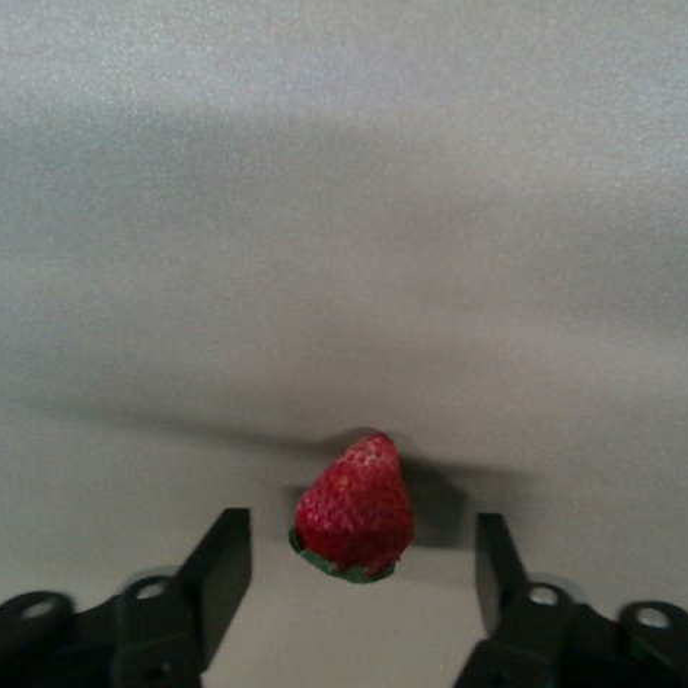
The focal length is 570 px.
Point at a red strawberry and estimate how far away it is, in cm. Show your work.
Location: (353, 531)
Edge pixels: (324, 571), (397, 453)
Span in the image = sqrt((397 - 324)^2 + (571 - 453)^2) = 139 px
Actual span: about 3.5 cm
Depth = focal length * actual span / span in the image = 570 * 3.5 / 139 = 14.4 cm
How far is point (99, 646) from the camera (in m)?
0.10
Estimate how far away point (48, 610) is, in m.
0.10
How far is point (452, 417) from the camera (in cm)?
14.9
